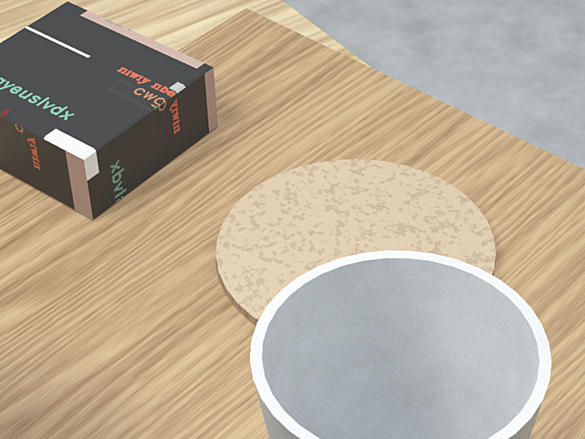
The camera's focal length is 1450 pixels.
The range from the camera to the box located at (96, 107) is 21.9 inches.
Measured from the camera, the spot at (334, 55) is 24.8 inches away.
The distance between the camera and the spot at (3, 198) comes out to 22.2 inches.
The scene depth at the spot at (390, 265) is 16.0 inches.
The spot at (458, 332) has a depth from the camera of 16.2 inches.
